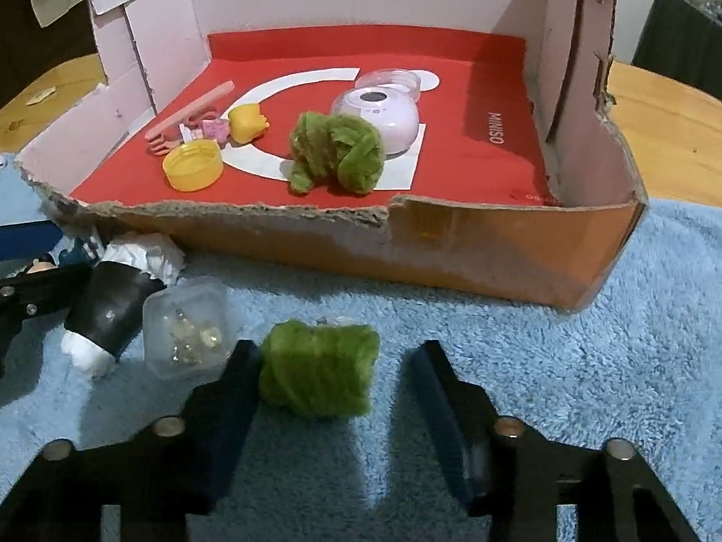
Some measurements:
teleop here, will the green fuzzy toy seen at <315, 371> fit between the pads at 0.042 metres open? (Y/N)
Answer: Y
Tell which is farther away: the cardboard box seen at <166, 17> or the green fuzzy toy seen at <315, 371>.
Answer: cardboard box
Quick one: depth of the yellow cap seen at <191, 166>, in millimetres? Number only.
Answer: 183
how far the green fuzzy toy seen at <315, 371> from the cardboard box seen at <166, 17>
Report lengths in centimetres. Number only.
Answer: 28
